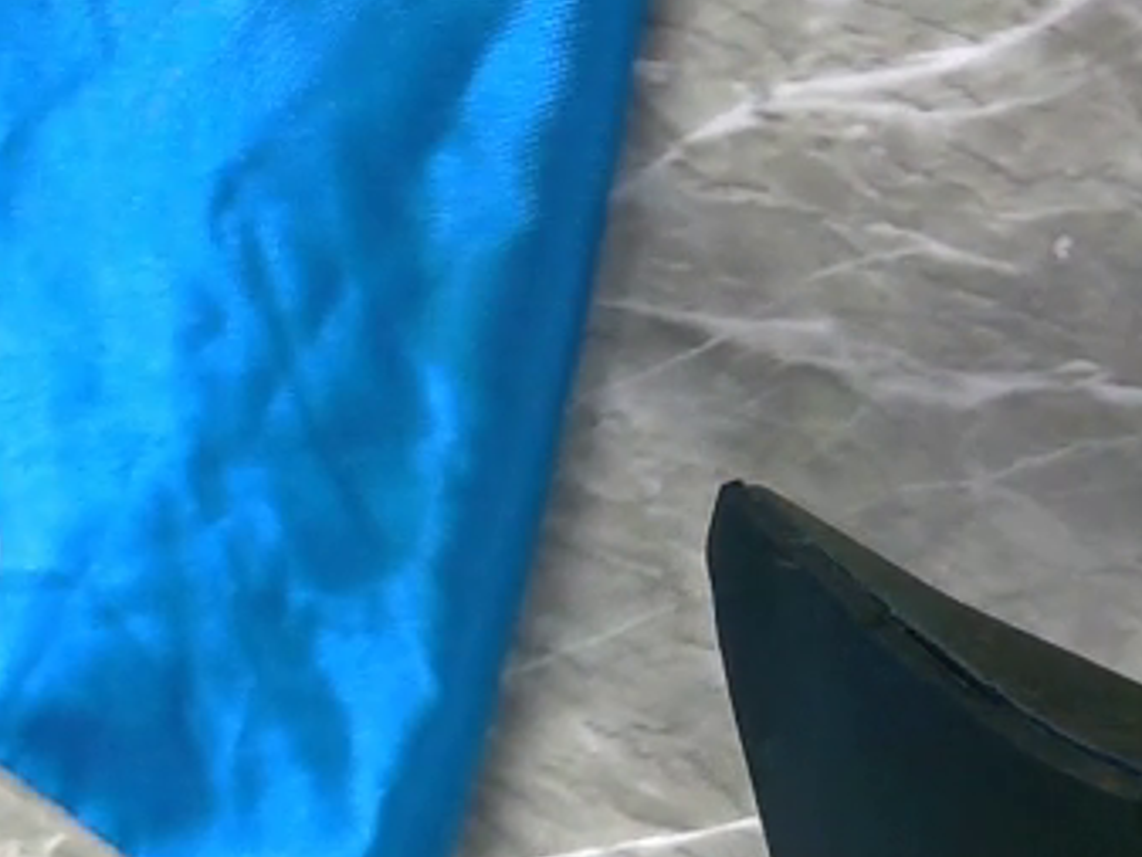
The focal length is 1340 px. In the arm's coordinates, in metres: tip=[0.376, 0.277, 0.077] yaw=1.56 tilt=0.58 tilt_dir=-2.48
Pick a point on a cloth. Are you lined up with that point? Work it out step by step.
Cloth: at (11, 18)
Going straight down, the gripper lands at: (493, 338)
Error right in the picture ≈ -0.080 m
Error up in the picture ≈ 0.040 m
Picture right, in the arm's axes = (cos(yaw), sin(yaw)) = (cos(1.56), sin(1.56)) = (0.011, 1.000)
Picture up, in the arm's axes = (-sin(yaw), cos(yaw)) = (-1.000, 0.011)
Move = error right × picture right + error up × picture up = -0.080 × (0.011, 1.000) + 0.040 × (-1.000, 0.011) = (-0.041, -0.080) m
New position = tip + move = (0.376, 0.277) + (-0.041, -0.080) = (0.335, 0.197) m
Length of the move = √((-0.041)² + (-0.080)²) = 0.090 m
Lined up (within 0.02 m)? 0.090 ≥ 0.02, so no
